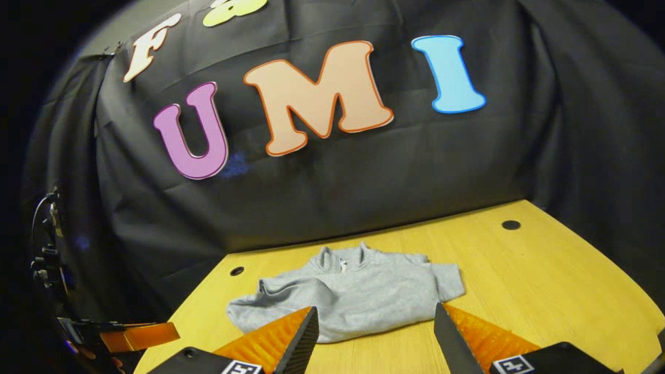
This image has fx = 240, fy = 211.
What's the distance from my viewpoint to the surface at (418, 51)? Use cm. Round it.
around 59 centimeters
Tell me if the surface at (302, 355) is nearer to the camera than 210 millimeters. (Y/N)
Y
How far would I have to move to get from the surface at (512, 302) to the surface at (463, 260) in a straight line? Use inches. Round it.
around 7 inches
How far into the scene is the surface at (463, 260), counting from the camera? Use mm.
around 469 millimeters
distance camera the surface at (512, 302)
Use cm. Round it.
around 29 centimeters
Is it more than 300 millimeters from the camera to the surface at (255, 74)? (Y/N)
Y
